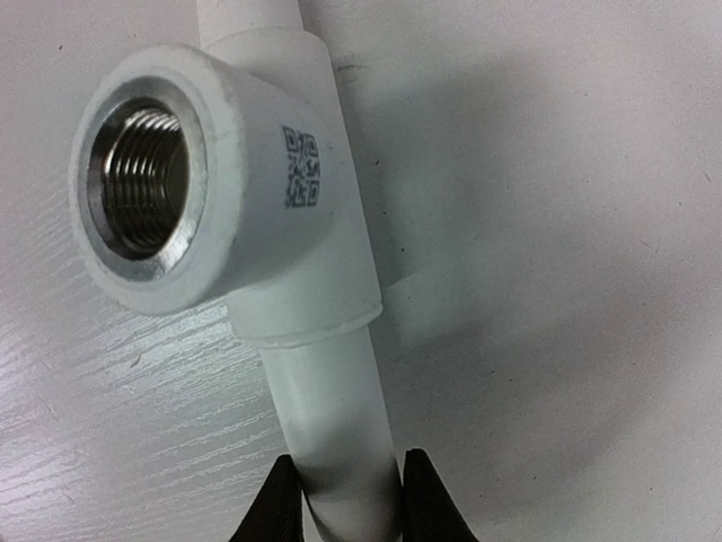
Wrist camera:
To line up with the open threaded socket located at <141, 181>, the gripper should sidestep left.
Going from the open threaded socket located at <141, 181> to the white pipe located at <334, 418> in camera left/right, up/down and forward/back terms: 3.0 cm right, 4.6 cm down and 2.4 cm forward.
